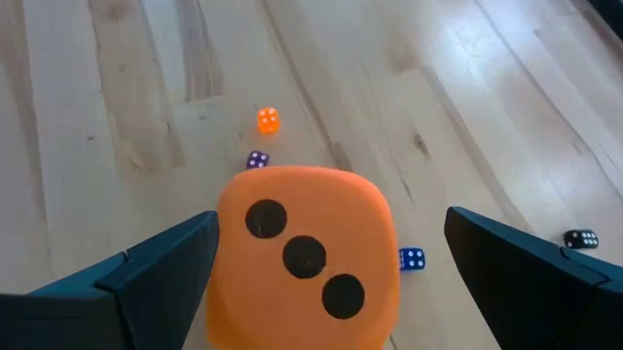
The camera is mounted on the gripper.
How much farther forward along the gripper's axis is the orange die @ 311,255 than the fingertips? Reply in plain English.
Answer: The orange die @ 311,255 lies ahead of the gripper tips, along the gripper axis, by 0.013 meters.
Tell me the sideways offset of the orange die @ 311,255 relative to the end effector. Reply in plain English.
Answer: To line the gripper up with the orange die @ 311,255, it needs to move 0.010 meters to the left.
